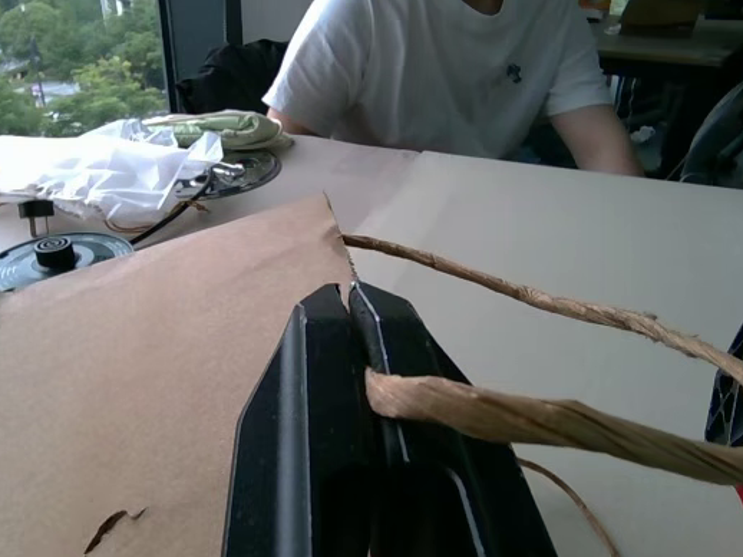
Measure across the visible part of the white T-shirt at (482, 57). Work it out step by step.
Physical span ≈ 45.2 cm
Edges: (302, 20), (604, 83)
Apparent span = sqrt((604 - 302)^2 + (83 - 20)^2) = 309 px
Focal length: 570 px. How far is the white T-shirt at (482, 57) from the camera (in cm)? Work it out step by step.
Distance = focal length * physical span / apparent span = 570 * 45.2 / 309 = 83.4 cm
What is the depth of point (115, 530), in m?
0.11
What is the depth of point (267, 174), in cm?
62.7
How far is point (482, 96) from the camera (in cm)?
83.1
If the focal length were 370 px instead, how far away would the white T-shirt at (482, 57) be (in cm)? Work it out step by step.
Distance = focal length * physical span / apparent span = 370 * 45.2 / 309 = 54.1 cm
